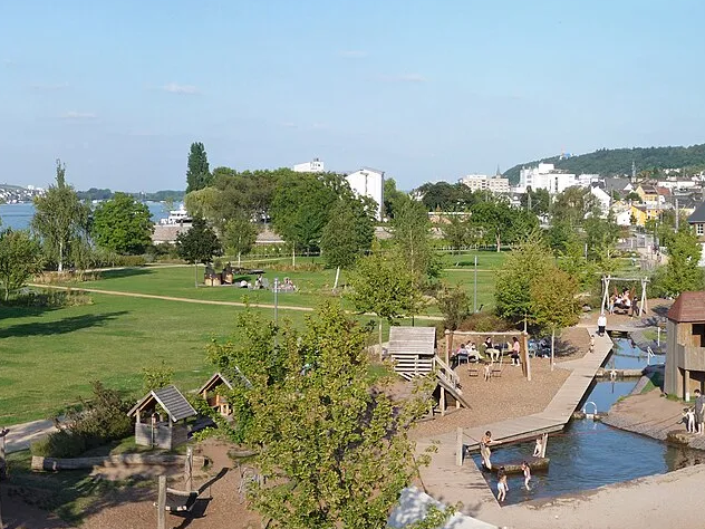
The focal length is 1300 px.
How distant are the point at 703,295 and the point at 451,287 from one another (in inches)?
1036

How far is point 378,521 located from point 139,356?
24.2 metres

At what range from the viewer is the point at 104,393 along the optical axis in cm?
2746

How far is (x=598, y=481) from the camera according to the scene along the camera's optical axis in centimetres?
2753

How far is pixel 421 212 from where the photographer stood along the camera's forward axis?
223 ft

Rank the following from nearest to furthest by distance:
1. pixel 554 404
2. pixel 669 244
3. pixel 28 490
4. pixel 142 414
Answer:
pixel 28 490, pixel 142 414, pixel 554 404, pixel 669 244

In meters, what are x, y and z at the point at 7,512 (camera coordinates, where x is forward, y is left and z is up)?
(19.92, 5.43, -3.94)

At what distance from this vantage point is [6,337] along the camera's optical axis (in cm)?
4323

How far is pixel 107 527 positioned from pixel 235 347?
21.1ft

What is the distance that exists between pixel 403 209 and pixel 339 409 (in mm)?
60475

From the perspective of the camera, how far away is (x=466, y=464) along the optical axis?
25.8 meters

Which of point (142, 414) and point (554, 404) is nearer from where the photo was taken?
point (142, 414)

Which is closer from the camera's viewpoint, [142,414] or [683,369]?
[142,414]

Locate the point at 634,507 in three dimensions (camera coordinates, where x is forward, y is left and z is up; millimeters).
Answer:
(23166, -4670, -4119)

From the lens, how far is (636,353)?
47.8 m

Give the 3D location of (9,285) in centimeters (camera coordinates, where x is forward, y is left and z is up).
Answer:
(5039, 1366, -83)

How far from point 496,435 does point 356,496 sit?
14.8 meters

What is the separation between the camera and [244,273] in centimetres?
7565

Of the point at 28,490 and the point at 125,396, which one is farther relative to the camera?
the point at 125,396

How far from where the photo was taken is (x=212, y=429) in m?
27.4

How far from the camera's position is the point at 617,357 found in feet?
153

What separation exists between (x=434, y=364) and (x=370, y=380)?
1701 cm

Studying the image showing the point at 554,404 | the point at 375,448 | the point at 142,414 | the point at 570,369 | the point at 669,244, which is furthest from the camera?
the point at 669,244
